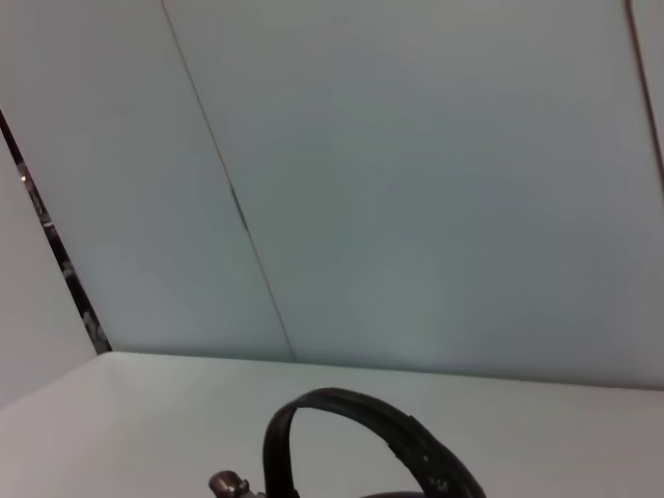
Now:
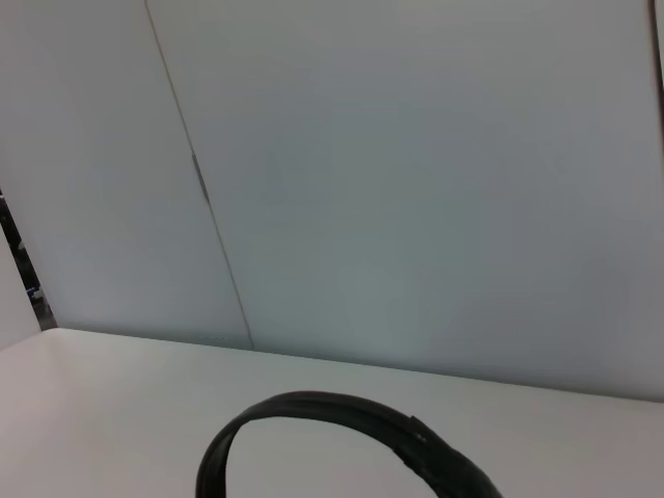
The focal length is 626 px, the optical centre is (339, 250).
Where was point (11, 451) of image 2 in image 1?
[80, 464]
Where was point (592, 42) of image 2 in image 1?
[581, 70]
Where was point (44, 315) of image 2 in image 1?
[98, 339]
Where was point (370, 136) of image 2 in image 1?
[389, 161]
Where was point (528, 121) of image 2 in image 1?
[530, 142]
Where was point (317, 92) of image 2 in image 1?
[339, 125]
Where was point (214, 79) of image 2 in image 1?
[245, 117]
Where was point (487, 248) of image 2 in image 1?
[501, 258]
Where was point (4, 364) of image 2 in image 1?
[65, 386]
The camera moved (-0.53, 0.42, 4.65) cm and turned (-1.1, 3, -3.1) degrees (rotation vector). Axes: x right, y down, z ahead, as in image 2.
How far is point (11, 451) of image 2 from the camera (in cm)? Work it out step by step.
Match in image 1: (80, 464)
Lens distortion: small
Without the rotation = (80, 464) rotated by (1.1, -3, 3.1) degrees = (31, 440)
Disparity in x = 31 - 11 = 20 px
Pixels from centre = 31 - 339 = -308 px
Depth = (focal length · move right - pixels from centre · move ahead) / disparity = (626 · (-0.53) - (-308) · 4.65) / 20 = (-331.78 - (-1432.2)) / 20 = 1100.42 / 20 = 55.0 cm
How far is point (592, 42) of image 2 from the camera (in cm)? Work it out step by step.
Match in image 1: (581, 70)
Lens distortion: small
Without the rotation = (581, 70) rotated by (1.1, -3, 3.1) degrees = (555, 73)
Disparity in x = 555 - 592 = -37 px
Pixels from centre = 555 - 339 = 216 px
Depth = (focal length · move right - pixels from centre · move ahead) / disparity = (626 · (-0.53) - 216 · 4.65) / (-37) = (-331.78 - 1004.4) / (-37) = -1336.18 / (-37) = 36.1 cm
